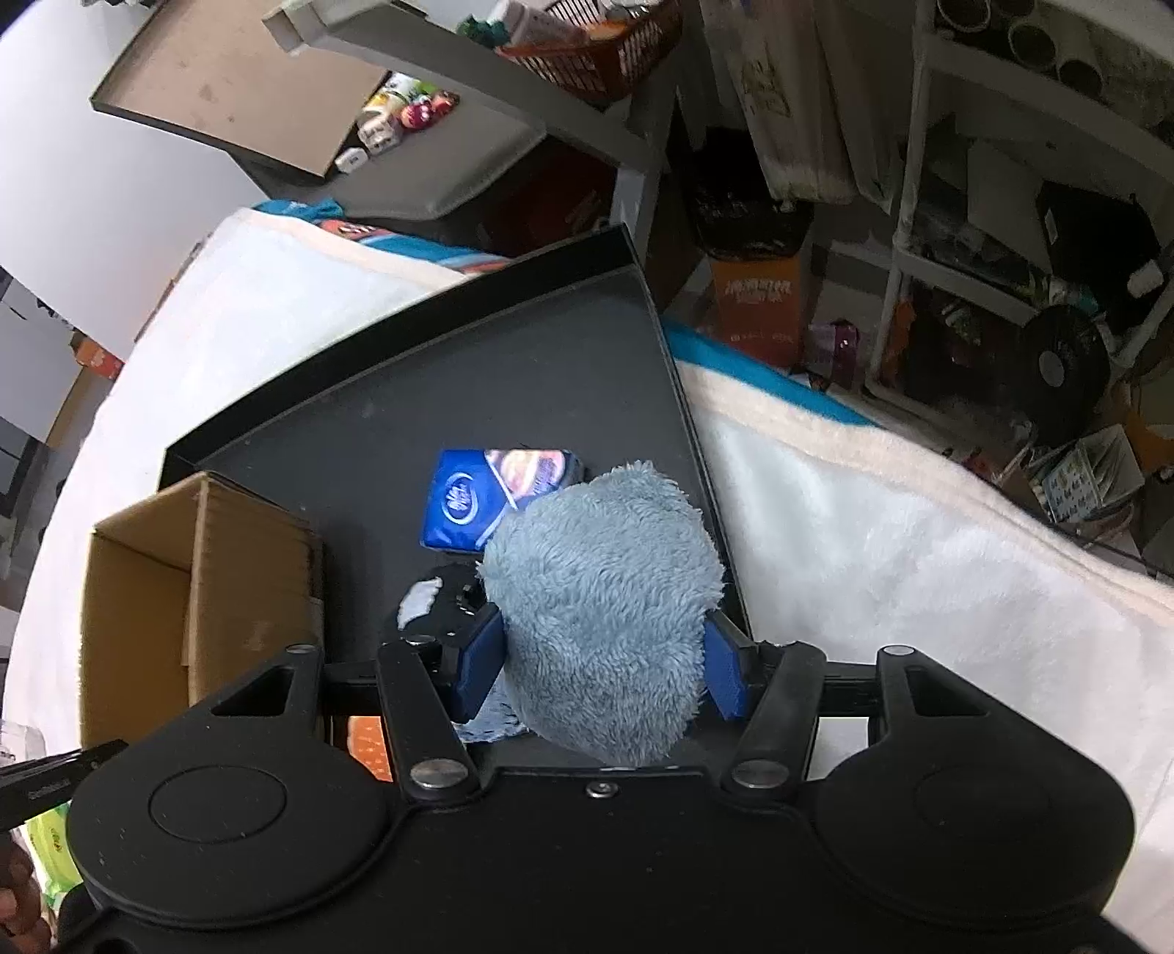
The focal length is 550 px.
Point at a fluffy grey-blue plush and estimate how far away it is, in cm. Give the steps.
Pixel: (605, 577)
Endpoints: (508, 641), (719, 597)
Size in pixels = sqrt((719 - 508)^2 + (641 - 597)^2) = 216 px
Real size: about 5.2 cm
Depth = focal length * real size / size in pixels = 550 * 5.2 / 216 = 13.2 cm
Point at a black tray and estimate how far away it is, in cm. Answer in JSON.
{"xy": [548, 349], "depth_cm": 28.9}
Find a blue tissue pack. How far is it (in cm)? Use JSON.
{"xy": [475, 488], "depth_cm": 24.8}
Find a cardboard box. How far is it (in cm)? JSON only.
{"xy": [760, 296], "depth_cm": 63.0}
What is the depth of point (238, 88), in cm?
45.5
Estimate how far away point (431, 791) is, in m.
0.05
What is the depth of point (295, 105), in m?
0.51
